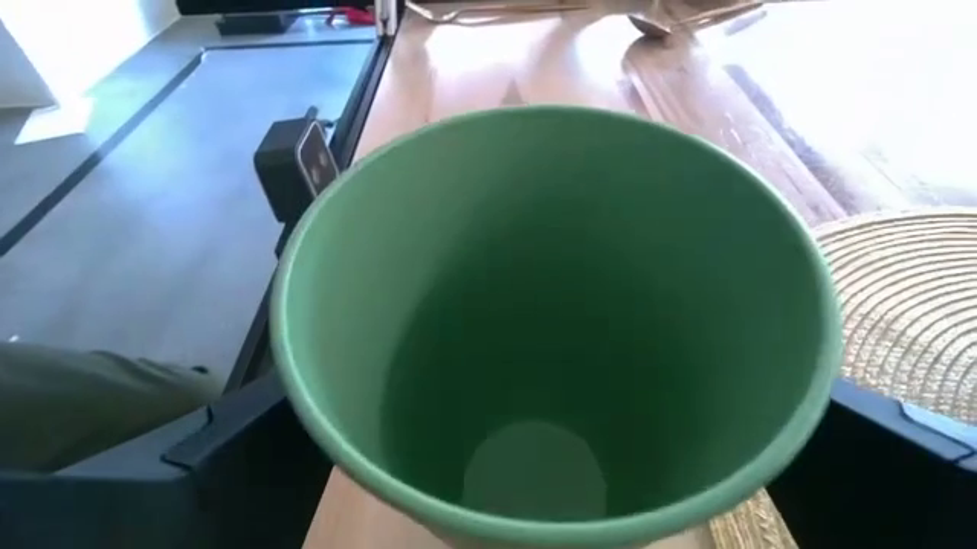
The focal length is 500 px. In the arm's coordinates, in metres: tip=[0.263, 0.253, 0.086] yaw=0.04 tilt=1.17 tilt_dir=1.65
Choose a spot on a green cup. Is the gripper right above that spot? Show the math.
Green cup: pixel (557, 327)
Going straight down, the gripper lands at: (551, 481)
Offset right in the image ≈ 0.004 m
Offset up in the image ≈ 0.024 m
Image right, in the arm's axes = (cos(yaw), sin(yaw)) = (cos(0.04), sin(0.04)) = (0.999, 0.040)
Image up, in the arm's axes = (-sin(yaw), cos(yaw)) = (-0.040, 0.999)
Move = offset right · image right + offset up · image up = 0.004 · (0.999, 0.040) + 0.024 · (-0.040, 0.999) = (0.003, 0.024) m
Goal = tip + move = (0.263, 0.253) + (0.003, 0.024) = (0.266, 0.277) m
Length of the move = √(0.003² + 0.024²) = 0.024 m
Lined up (within 0.02 m)? 0.024 ≥ 0.02, so no
